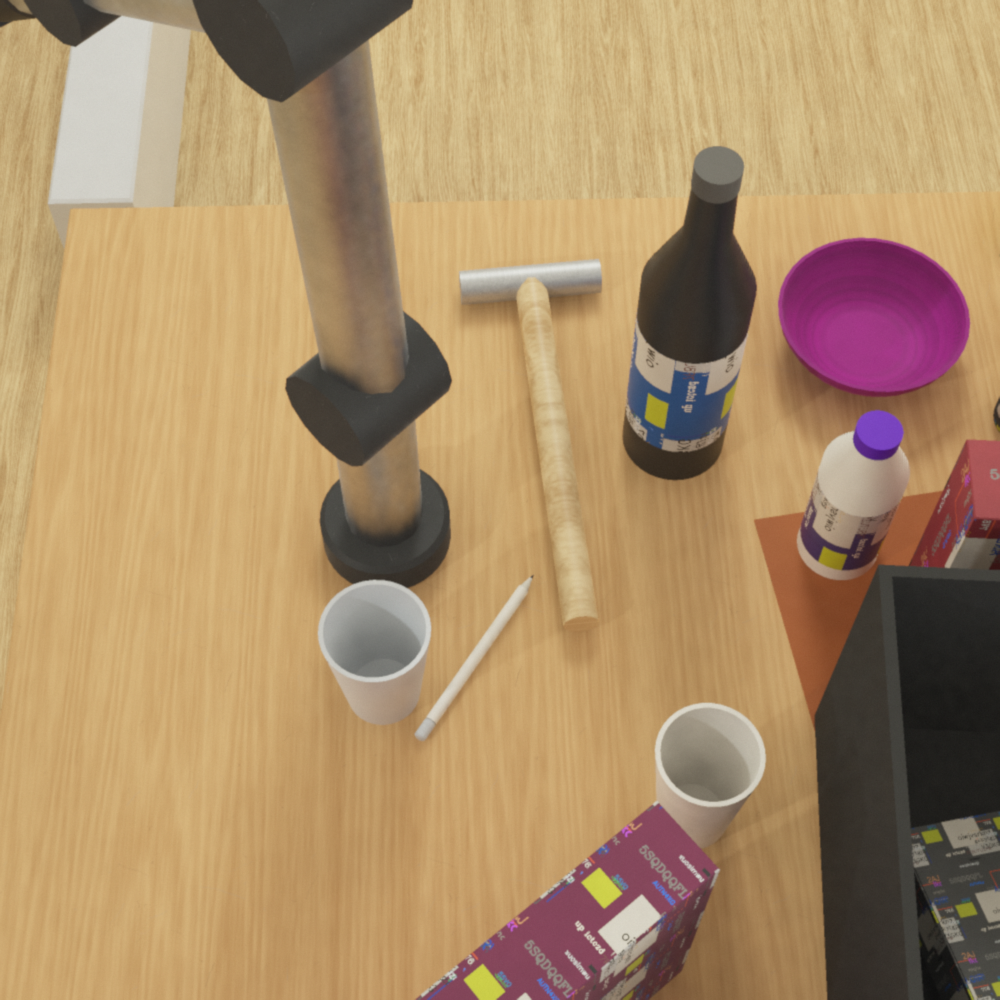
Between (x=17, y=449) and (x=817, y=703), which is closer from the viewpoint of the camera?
(x=817, y=703)

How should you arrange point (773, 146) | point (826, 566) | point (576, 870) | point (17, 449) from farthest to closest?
point (773, 146), point (17, 449), point (826, 566), point (576, 870)

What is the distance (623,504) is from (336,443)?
271 millimetres

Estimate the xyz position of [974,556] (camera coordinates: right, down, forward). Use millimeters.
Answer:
(297, 35, 1031)

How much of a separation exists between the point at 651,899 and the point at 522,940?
0.229ft

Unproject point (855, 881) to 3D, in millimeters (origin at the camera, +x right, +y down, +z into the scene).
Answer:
(206, 221, 956)

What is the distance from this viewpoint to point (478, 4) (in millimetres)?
2575

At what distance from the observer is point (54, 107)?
246.6 cm

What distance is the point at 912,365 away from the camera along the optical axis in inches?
49.70

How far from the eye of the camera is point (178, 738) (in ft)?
3.659

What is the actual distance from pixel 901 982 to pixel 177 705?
52.8 cm

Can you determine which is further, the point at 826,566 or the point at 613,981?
the point at 826,566

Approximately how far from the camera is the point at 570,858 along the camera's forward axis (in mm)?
1073

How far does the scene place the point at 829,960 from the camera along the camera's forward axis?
102.5 cm

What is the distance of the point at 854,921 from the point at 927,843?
0.092 m

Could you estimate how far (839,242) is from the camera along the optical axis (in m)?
1.277

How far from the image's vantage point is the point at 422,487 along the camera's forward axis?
1.174 metres

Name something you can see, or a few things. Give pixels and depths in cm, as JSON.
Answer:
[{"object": "bowl", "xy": [873, 316], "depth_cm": 128.8}, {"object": "cup", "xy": [377, 647], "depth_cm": 112.8}]
